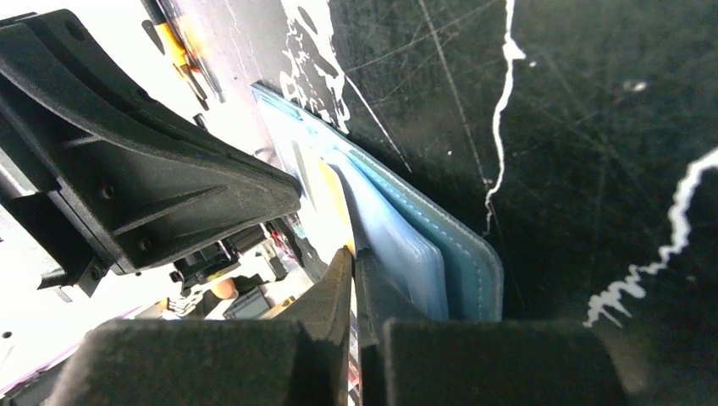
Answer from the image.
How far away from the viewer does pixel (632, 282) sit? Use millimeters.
approximately 55 millimeters
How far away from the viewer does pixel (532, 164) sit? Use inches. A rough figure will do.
approximately 2 inches
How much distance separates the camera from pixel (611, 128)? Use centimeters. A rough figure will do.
approximately 4 centimeters
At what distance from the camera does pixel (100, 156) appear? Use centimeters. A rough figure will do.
approximately 15 centimeters
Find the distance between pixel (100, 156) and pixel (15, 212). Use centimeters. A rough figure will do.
approximately 3 centimeters
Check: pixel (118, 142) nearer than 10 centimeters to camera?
no
